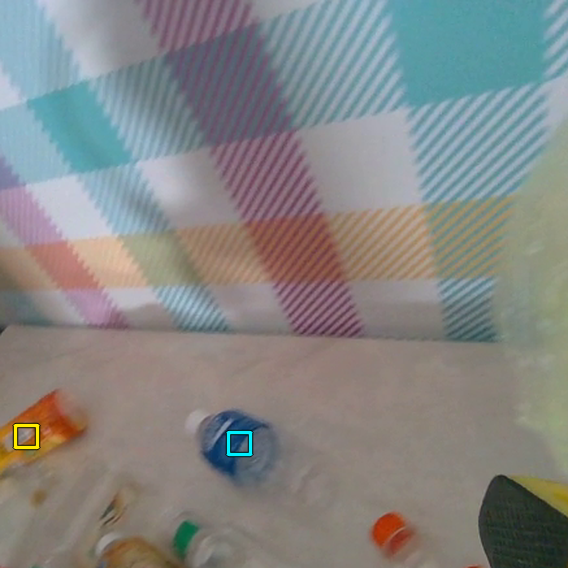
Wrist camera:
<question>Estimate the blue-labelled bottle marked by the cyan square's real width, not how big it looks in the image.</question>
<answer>It measures about 2.5 inches.</answer>
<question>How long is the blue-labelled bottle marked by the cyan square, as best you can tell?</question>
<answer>It measures roughly 6.3 inches.</answer>
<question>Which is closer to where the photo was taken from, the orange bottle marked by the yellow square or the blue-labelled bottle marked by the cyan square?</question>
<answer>The blue-labelled bottle is nearer the lens.</answer>
